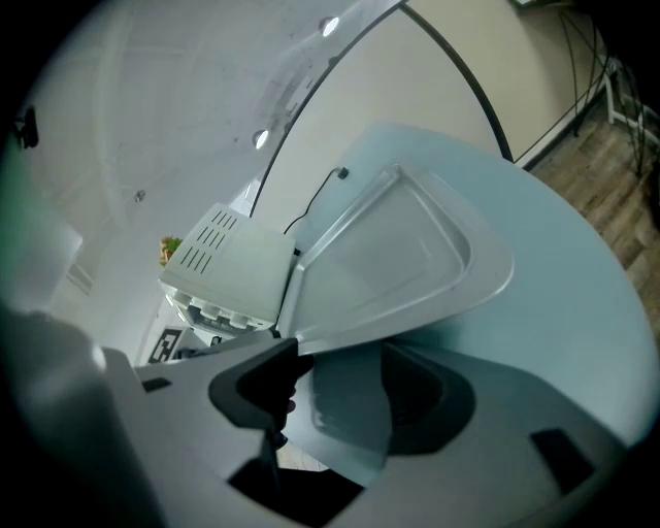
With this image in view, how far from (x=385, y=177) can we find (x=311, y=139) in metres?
0.52

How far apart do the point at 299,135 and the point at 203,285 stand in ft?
2.04

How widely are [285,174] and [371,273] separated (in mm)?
690

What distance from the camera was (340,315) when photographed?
155 millimetres

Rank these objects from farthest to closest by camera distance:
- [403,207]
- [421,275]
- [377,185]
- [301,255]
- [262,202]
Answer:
[262,202], [301,255], [377,185], [403,207], [421,275]

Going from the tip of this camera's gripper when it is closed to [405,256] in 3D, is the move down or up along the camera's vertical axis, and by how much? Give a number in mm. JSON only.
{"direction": "up", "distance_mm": 58}

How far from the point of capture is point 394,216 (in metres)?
0.15

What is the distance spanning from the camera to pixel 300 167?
0.61 m

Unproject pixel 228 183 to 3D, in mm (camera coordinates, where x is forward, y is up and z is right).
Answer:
(3390, 2113, -2897)

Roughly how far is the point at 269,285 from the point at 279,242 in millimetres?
129

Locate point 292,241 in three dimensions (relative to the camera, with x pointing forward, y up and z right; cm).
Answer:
(43.6, 5.9, -12.9)

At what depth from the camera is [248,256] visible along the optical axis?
32.7cm

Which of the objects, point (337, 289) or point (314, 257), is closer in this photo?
point (337, 289)

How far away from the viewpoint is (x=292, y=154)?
566 mm

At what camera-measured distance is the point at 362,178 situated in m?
0.30

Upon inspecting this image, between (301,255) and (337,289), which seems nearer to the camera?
(337,289)

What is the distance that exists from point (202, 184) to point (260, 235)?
409.3 centimetres

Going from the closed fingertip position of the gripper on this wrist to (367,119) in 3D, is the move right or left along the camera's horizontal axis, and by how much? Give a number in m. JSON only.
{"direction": "right", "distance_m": 0.123}

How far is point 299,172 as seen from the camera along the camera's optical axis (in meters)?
0.63

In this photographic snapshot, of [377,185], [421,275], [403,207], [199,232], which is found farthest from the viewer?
[199,232]

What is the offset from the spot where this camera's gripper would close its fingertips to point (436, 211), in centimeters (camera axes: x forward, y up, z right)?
(1.6, 9.8, 9.6)

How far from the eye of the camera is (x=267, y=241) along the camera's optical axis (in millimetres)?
381

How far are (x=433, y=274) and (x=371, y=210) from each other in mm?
140

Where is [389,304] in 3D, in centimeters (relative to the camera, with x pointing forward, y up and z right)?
(12.2, -3.5, 4.3)

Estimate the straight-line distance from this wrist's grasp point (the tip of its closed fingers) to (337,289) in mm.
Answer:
73

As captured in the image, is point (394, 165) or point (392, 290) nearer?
point (392, 290)

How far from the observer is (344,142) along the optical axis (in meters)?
0.54
